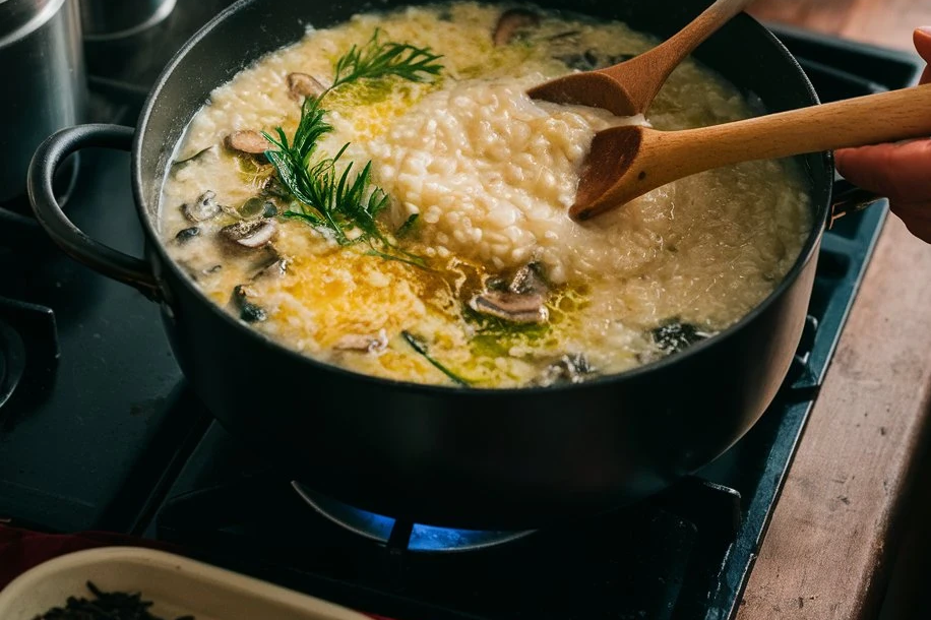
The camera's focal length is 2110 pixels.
The wooden spoon at pixel x=770, y=137 appears at a camera distance of 850 millimetres.
Out of the black cooking pot at pixel x=453, y=425 and the fresh dill sprig at pixel x=329, y=186, closest to the camera is the black cooking pot.
From the fresh dill sprig at pixel x=329, y=186 to the black cooking pot at pixel x=453, y=425 it is 168 millimetres.
A gripper closing on the fresh dill sprig at pixel x=329, y=186 needs an opening of about 42 millimetres.
